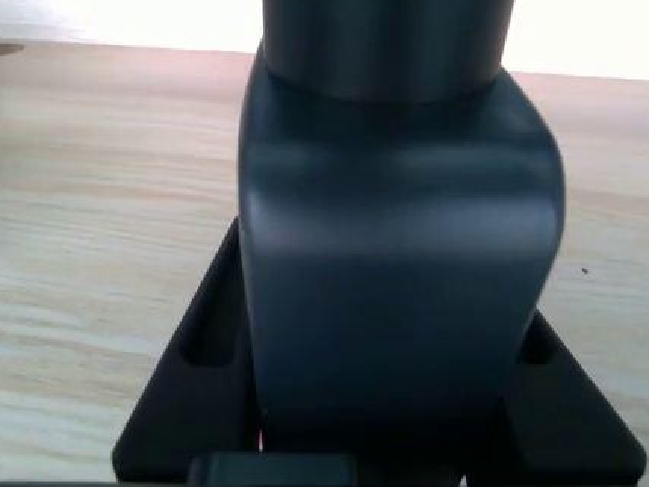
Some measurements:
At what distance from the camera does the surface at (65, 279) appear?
approx. 229 millimeters
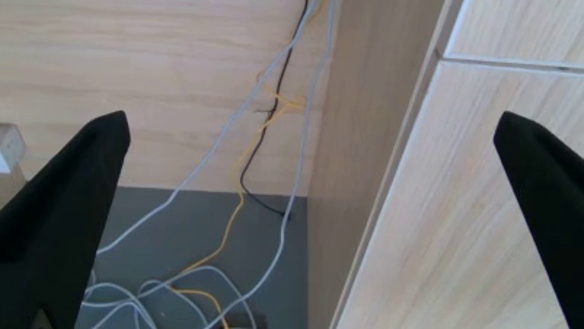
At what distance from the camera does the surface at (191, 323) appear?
approx. 1074 millimeters
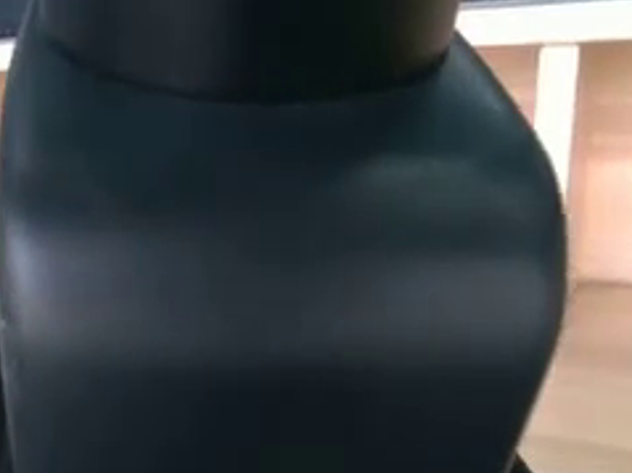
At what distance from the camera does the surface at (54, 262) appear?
approx. 51 millimeters
